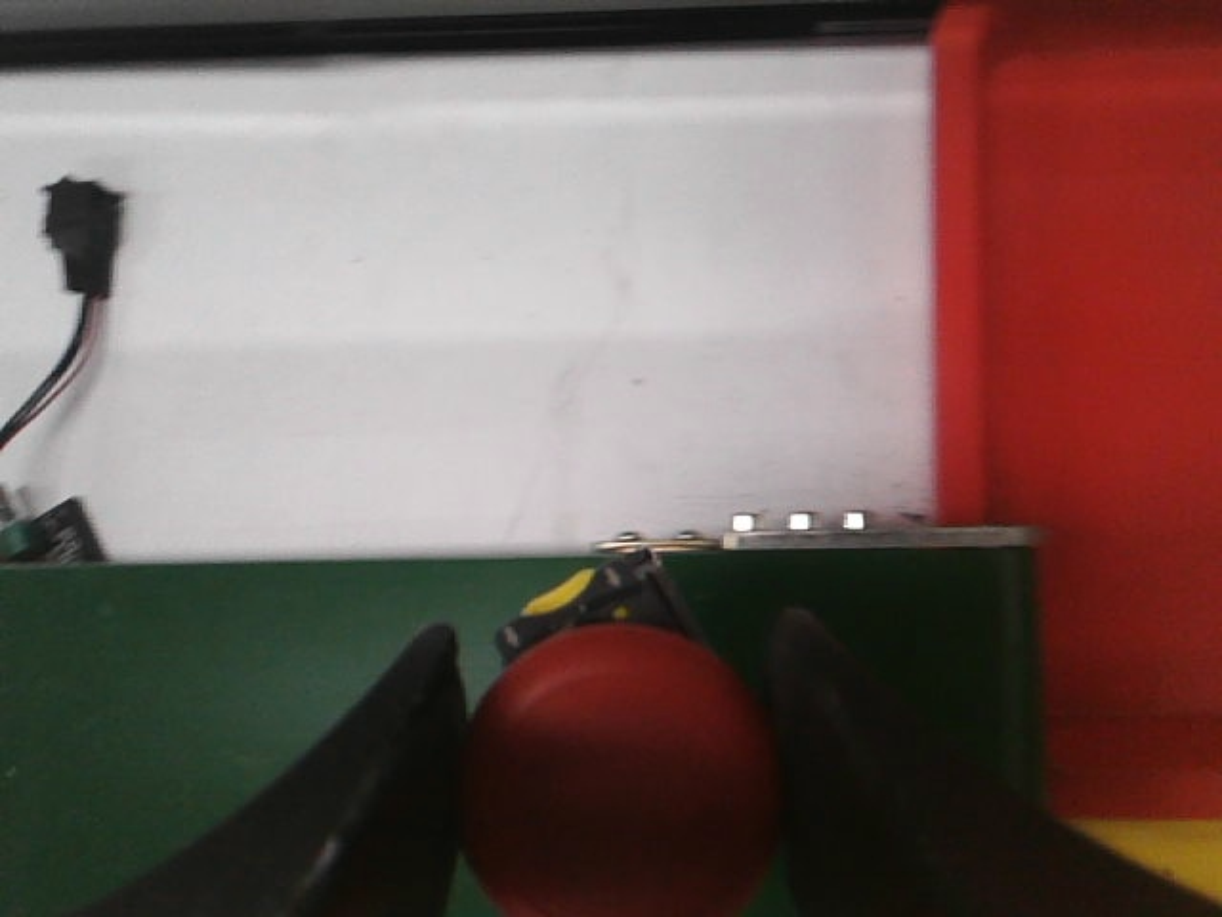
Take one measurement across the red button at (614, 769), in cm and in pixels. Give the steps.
Actual size ≈ 3.3 cm
Edges: (466, 769), (774, 769)
Apparent size = 774 - 466 = 308 px
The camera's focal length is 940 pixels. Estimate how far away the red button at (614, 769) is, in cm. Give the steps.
Distance = focal length * actual size / apparent size = 940 * 3.3 / 308 = 10.1 cm
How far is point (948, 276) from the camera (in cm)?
28.1
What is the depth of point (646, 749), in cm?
9.8
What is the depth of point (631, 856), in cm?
9.6
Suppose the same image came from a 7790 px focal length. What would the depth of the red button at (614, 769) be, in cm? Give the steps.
Distance = focal length * actual size / apparent size = 7790 * 3.3 / 308 = 83.5 cm
